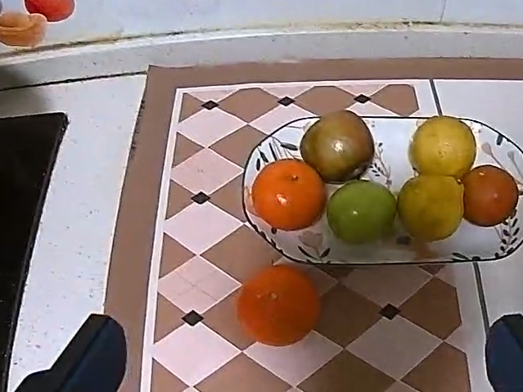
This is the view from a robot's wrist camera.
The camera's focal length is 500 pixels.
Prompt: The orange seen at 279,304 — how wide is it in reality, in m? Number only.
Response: 0.063

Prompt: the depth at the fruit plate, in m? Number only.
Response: 0.440

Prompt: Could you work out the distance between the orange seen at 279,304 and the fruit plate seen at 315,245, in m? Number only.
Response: 0.083

